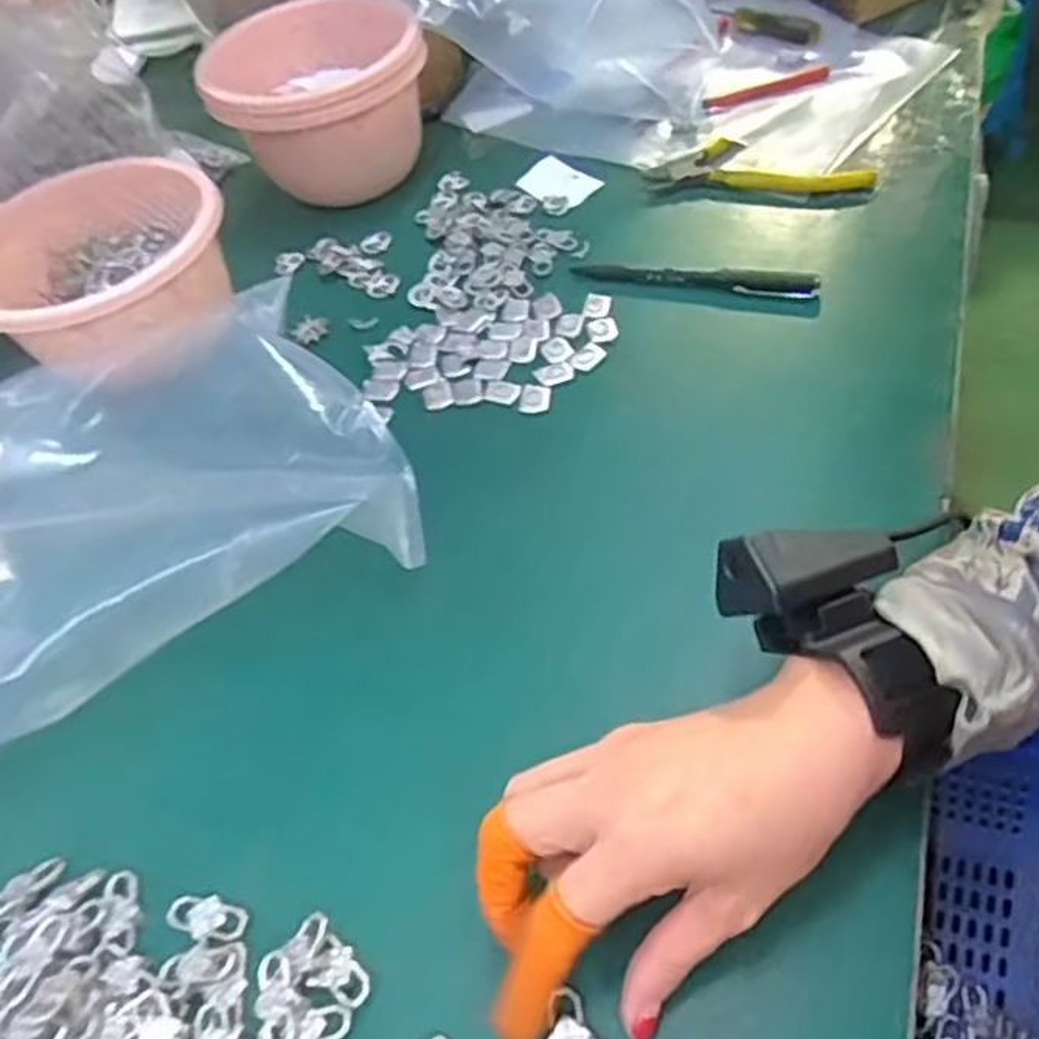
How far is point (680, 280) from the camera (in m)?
0.539
